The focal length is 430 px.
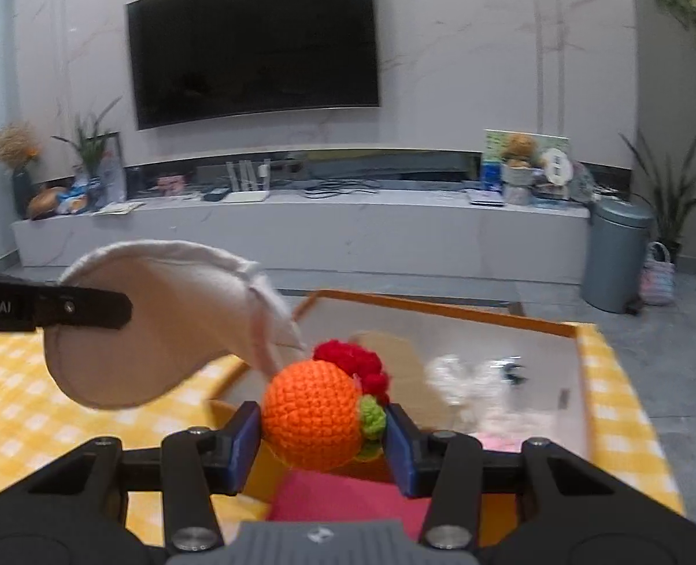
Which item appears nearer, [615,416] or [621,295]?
[615,416]

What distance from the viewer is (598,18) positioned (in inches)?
53.36

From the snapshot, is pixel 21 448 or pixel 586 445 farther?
pixel 21 448

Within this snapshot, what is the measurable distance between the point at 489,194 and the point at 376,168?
503 millimetres

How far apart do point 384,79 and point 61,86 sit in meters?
1.792

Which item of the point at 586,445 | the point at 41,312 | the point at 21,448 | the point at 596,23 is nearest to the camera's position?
the point at 41,312

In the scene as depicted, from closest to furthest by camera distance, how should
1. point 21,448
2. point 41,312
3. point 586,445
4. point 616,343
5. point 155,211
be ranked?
point 41,312 → point 586,445 → point 21,448 → point 616,343 → point 155,211

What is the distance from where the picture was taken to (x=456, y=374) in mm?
422

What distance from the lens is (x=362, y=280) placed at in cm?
173.8

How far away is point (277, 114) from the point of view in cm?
180.9

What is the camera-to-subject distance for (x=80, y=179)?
204.8 cm

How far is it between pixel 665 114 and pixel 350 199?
4.958ft

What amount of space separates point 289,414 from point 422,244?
5.327 feet

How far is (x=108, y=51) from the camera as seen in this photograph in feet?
5.793

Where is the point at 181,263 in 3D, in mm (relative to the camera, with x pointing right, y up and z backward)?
(-71, 9, -176)

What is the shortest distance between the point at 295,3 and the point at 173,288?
1738 millimetres

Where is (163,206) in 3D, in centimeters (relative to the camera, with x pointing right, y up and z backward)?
(-85.0, 36.3, -186.6)

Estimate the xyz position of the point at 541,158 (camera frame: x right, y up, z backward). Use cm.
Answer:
(80.3, 52.4, -162.4)

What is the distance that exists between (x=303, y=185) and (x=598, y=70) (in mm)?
1426

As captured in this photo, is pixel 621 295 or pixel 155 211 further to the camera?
pixel 155 211

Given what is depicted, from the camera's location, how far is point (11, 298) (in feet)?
0.381

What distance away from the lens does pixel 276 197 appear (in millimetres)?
1806

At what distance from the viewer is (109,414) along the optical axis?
0.444 metres
